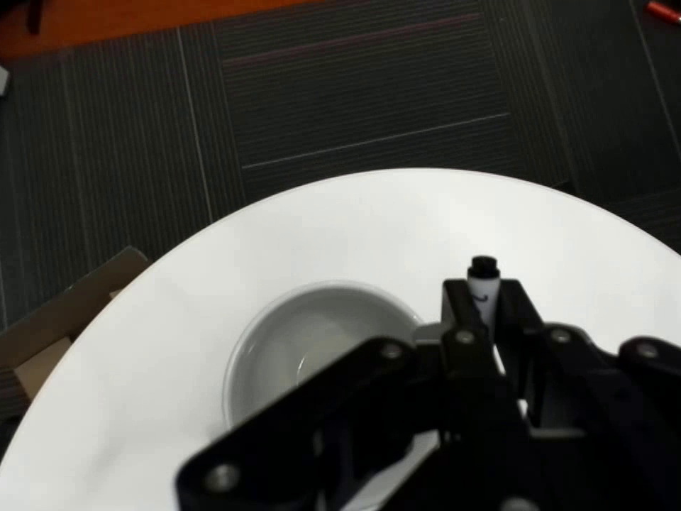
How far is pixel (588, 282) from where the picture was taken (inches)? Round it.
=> 14 inches
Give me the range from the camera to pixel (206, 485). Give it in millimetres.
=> 83 millimetres
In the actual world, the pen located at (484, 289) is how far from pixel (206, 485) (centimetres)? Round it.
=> 10 centimetres
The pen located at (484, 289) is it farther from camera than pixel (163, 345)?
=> no
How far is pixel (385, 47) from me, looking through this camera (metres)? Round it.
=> 1.14 metres
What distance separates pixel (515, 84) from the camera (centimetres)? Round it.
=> 111 centimetres
